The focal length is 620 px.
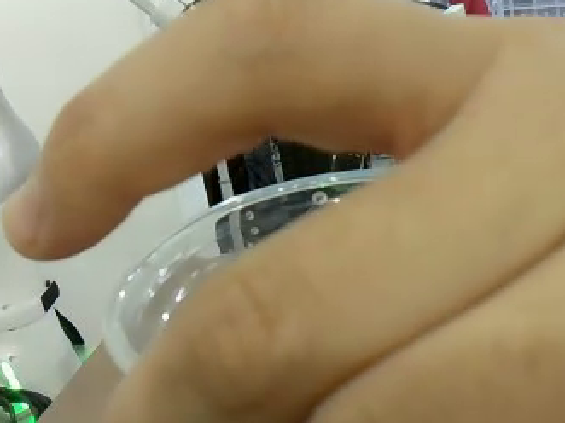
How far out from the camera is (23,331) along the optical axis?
0.804m

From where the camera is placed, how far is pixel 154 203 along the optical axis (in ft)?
6.415

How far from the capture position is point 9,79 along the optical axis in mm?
1836

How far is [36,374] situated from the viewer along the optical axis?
0.817 metres

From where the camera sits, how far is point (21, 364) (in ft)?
2.636

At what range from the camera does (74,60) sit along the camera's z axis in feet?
5.916

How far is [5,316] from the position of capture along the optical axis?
0.787 m

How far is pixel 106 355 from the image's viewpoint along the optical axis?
0.713m

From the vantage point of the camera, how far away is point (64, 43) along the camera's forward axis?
1784mm
